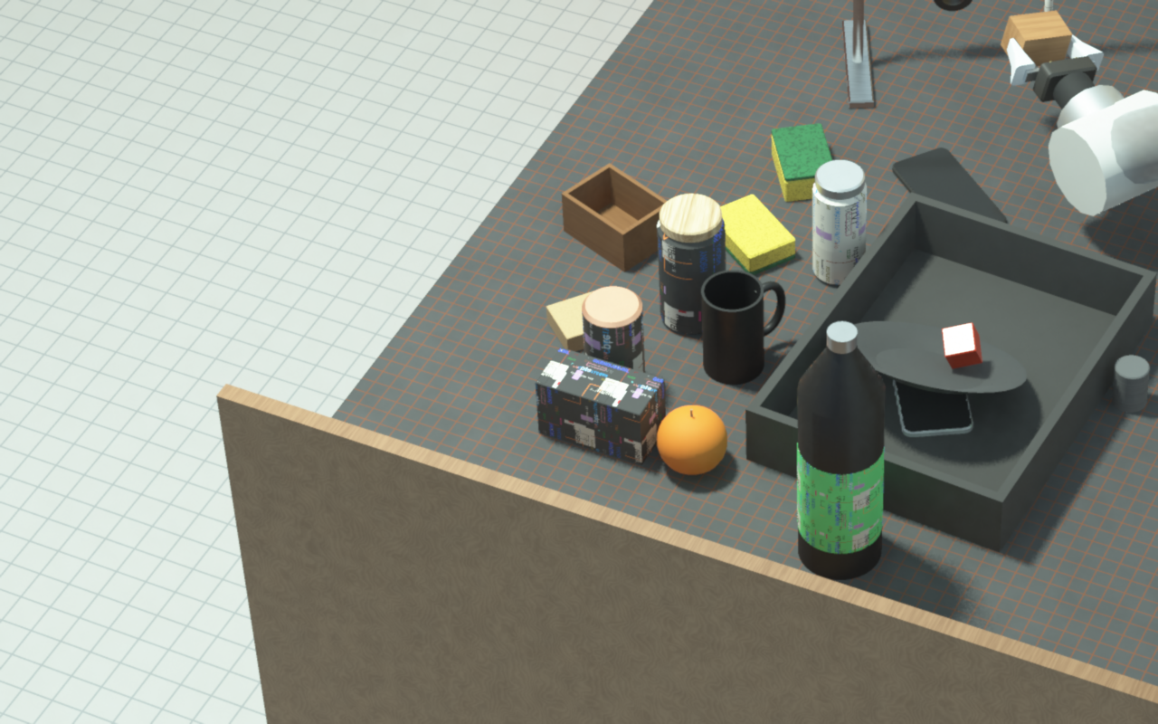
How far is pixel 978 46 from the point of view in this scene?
14.276 ft

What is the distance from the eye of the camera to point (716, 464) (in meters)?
3.81

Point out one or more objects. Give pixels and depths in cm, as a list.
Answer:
- sponge [799,158]: 415.2 cm

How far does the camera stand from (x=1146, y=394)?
3.87 metres

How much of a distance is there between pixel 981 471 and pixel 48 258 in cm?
207.7

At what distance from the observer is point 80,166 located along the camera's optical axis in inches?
220.92

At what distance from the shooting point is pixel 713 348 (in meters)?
3.91

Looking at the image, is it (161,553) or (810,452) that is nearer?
(810,452)

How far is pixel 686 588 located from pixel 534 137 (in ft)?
7.15

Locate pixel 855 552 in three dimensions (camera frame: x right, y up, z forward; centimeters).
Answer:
(28.6, -19.7, 368.5)

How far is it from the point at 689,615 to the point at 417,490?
1.014 feet

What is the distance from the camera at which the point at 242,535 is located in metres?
3.81

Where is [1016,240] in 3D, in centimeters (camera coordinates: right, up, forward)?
(48.9, 13.6, 398.9)

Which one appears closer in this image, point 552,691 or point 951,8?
point 552,691

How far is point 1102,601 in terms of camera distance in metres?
3.67

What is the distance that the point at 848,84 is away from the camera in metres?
4.29

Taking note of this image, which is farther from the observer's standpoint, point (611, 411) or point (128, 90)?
point (128, 90)

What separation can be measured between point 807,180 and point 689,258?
11.16 inches
